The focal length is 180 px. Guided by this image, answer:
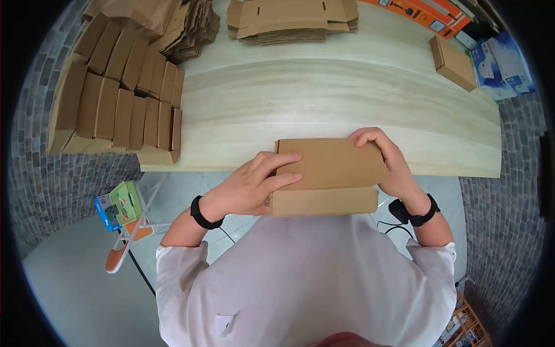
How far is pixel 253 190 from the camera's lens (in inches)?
10.79

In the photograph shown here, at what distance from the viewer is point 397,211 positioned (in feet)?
1.026

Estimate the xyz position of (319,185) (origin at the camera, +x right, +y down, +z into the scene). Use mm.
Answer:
(54, 12, 241)

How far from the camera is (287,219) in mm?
300

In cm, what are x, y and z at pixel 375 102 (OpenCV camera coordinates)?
(19.1, -14.8, 29.7)

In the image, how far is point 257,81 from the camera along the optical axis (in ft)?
1.095

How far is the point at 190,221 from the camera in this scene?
31.0 cm

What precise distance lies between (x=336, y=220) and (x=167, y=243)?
13.37 inches

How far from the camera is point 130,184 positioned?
0.804 m

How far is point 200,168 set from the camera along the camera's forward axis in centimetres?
38.9

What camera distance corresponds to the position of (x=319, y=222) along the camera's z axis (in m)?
0.273

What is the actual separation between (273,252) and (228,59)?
15.78 inches

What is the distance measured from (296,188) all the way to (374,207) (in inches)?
4.49

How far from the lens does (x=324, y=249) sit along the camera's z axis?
0.212 meters

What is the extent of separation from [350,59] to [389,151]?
0.211 meters

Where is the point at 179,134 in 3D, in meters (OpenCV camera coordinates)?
(-0.244, -0.101, 0.373)

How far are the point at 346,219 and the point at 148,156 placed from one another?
46.8 centimetres

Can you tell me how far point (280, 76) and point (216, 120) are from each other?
168 mm
